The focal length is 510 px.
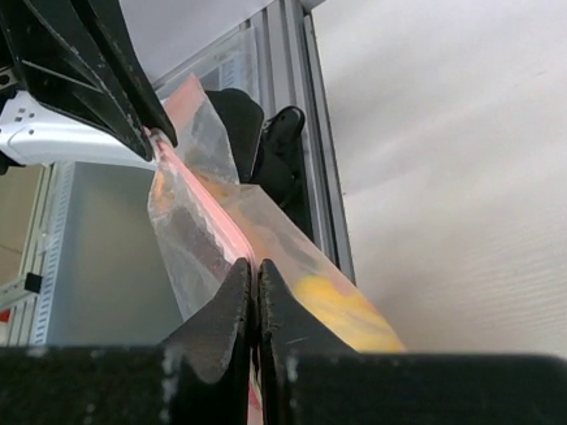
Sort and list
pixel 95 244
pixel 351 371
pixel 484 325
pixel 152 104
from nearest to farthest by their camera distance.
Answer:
pixel 351 371
pixel 152 104
pixel 484 325
pixel 95 244

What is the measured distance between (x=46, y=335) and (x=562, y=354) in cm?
66.6

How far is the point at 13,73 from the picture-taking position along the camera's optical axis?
25.6 cm

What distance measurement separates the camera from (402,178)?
48.4cm

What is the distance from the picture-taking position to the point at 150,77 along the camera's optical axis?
2.718 feet

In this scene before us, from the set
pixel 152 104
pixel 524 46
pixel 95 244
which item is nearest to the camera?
pixel 152 104

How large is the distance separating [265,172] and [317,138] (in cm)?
9.1

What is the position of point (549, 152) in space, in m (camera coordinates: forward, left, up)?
(0.410, -0.210, 0.047)

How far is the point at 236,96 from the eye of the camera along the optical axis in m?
0.464

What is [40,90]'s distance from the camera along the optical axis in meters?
0.255

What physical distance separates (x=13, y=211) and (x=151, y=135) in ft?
5.593

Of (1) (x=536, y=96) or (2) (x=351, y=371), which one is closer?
(2) (x=351, y=371)

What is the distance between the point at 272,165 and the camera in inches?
20.04

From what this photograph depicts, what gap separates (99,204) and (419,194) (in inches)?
21.20

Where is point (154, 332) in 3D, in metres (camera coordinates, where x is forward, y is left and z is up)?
(0.594, 0.153, -0.141)

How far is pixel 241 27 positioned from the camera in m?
0.746

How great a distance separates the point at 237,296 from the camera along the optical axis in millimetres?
111

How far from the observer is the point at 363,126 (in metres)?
0.538

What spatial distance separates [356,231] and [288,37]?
31.4 centimetres

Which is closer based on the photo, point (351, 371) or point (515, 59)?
point (351, 371)

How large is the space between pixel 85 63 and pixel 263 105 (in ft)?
1.395

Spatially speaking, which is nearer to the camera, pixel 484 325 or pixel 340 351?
pixel 340 351

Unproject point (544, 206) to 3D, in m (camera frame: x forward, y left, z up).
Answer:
(0.395, -0.198, 0.005)
